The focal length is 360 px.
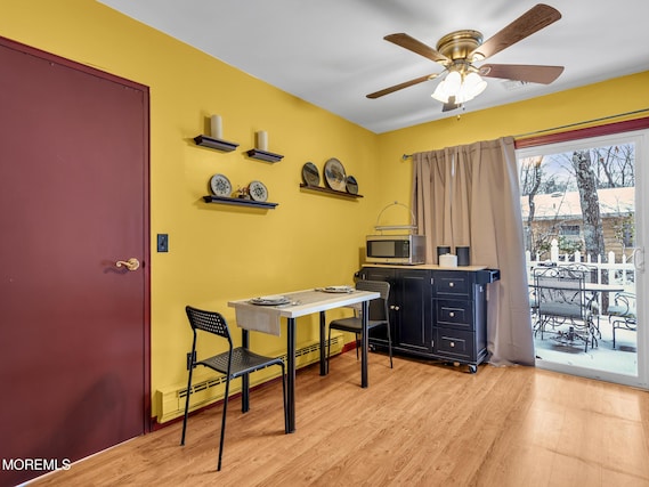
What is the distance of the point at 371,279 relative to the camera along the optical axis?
382 cm

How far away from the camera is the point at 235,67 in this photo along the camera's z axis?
2.80 meters

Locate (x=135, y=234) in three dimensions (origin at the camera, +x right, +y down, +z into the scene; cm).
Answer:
(-116, -6, 218)

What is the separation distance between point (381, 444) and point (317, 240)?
1973 mm

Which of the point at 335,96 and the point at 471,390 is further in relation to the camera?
the point at 335,96

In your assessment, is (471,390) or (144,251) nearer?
(144,251)

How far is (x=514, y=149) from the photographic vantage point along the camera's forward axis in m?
3.44

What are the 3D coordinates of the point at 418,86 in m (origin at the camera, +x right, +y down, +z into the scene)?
(0.81, -1.37, 3.12)

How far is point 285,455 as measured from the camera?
1988 millimetres

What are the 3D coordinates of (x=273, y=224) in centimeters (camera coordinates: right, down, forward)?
(-45, -17, 312)

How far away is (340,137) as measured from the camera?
392 centimetres

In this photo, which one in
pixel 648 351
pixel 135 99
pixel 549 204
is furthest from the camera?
pixel 549 204

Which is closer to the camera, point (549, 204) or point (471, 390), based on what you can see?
point (471, 390)

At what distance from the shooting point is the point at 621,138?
9.75ft

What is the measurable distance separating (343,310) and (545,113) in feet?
8.94

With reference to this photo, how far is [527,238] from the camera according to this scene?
352cm

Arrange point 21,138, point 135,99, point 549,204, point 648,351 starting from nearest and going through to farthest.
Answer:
point 21,138, point 135,99, point 648,351, point 549,204

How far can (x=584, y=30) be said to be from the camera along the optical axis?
2330 millimetres

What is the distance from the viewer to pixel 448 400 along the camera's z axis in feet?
8.79

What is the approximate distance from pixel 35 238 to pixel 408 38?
2.17 meters

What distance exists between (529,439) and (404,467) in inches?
33.1

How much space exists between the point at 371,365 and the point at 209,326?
198 cm

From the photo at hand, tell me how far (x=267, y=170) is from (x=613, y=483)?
2.92 meters
